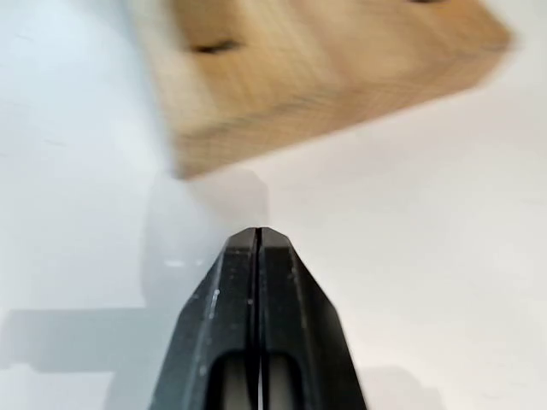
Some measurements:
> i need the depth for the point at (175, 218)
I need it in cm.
10.1
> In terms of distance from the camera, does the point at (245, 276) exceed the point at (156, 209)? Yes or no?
no
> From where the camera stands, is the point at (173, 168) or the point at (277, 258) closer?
point at (277, 258)
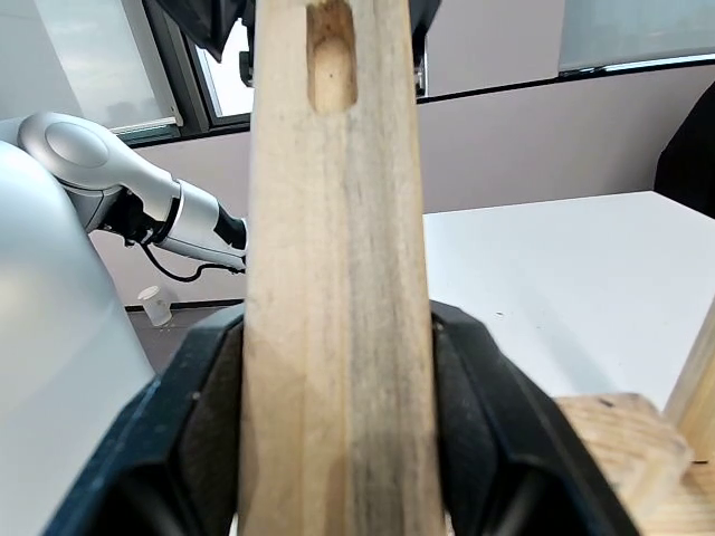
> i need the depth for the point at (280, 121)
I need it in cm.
8.6
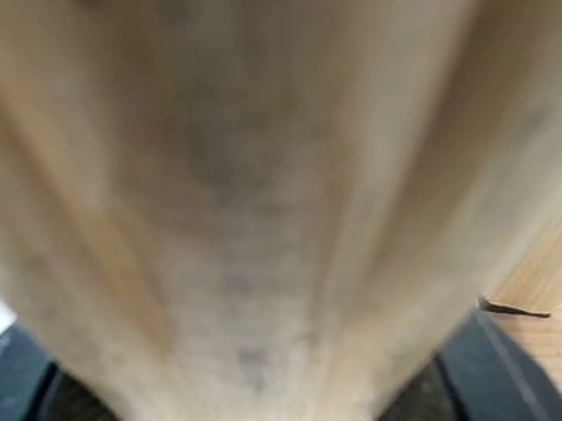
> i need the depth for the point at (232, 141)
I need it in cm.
4.2
